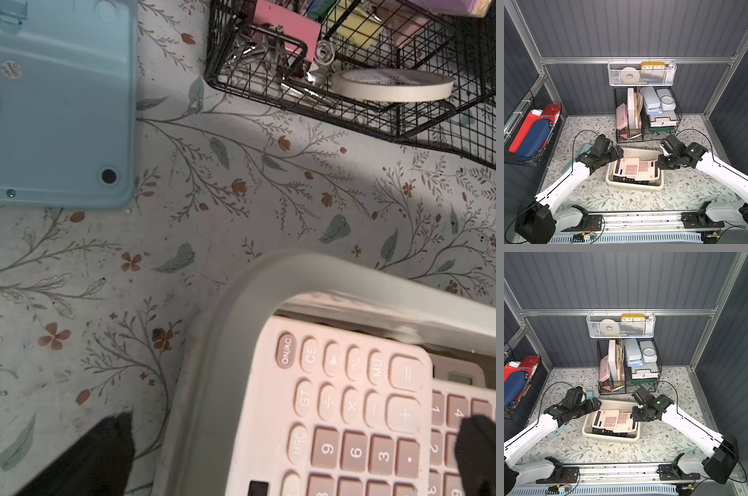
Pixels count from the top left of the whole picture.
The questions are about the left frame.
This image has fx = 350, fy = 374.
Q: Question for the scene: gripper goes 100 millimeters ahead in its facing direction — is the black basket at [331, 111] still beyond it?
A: yes
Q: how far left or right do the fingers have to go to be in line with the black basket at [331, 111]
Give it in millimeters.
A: My estimate is 36 millimeters to the right.
